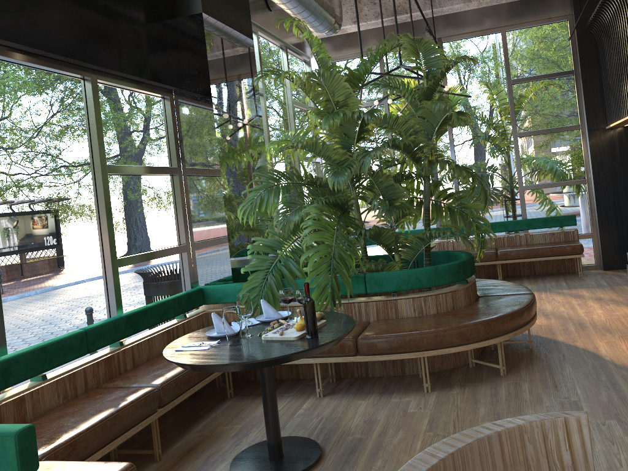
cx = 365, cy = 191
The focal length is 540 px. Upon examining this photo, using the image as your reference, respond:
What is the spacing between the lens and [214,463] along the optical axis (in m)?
3.25

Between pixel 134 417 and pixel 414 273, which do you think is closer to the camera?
pixel 134 417

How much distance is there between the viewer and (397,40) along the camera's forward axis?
5711 millimetres

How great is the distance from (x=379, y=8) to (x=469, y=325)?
5.21 metres

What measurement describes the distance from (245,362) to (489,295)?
110 inches

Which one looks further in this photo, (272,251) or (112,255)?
(272,251)

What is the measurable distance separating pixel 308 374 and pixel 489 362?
4.90 feet

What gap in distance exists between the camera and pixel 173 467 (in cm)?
325

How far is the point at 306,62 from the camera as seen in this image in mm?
8781

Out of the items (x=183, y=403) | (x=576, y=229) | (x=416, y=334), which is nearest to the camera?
(x=416, y=334)

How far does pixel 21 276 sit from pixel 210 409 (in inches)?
66.3

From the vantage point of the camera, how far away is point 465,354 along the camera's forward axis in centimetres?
450

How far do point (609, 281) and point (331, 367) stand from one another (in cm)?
428

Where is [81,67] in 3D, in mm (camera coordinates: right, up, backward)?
(-2027, 890, -3882)

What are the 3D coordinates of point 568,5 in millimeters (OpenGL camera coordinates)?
(2972, 2748, -8013)

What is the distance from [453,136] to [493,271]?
2.19 metres

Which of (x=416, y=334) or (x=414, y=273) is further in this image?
(x=414, y=273)

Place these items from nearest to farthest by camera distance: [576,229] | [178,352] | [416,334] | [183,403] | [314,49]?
[178,352] → [416,334] → [183,403] → [314,49] → [576,229]

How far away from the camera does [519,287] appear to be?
5018mm

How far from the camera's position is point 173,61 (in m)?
4.87

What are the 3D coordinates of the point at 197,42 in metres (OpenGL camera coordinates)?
(-1.52, 1.35, -4.89)

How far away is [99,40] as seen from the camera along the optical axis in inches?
156

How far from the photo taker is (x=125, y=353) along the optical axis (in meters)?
3.79
